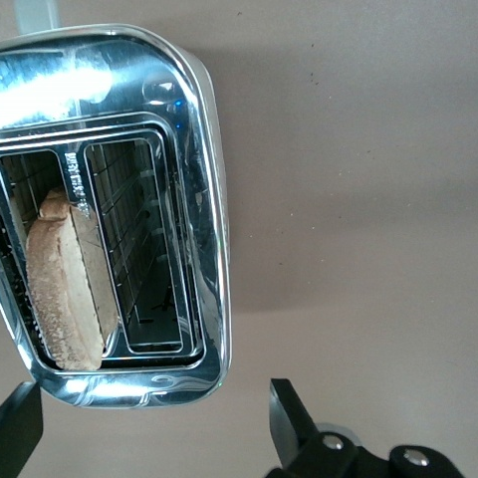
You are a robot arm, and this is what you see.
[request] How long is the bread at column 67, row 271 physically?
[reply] 4.2 inches
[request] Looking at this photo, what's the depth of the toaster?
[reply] 7.8 inches
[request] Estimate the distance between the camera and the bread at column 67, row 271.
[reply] 7.9 inches
